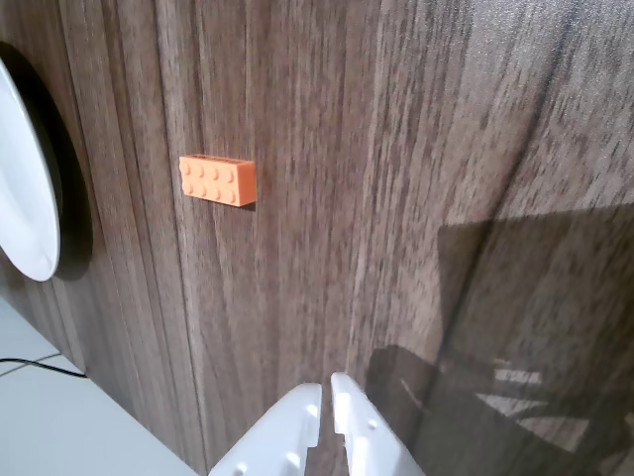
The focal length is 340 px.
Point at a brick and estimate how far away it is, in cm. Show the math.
Location: (217, 181)
Edges: (214, 202), (220, 157)
Span in the image = sqrt((220 - 214)^2 + (202 - 157)^2) = 45 px
True span: about 1.8 cm
Depth = focal length * true span / span in the image = 340 * 1.8 / 45 = 13.6 cm
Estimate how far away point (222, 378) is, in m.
0.212
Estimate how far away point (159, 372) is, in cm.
26.2
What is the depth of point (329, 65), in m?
0.112
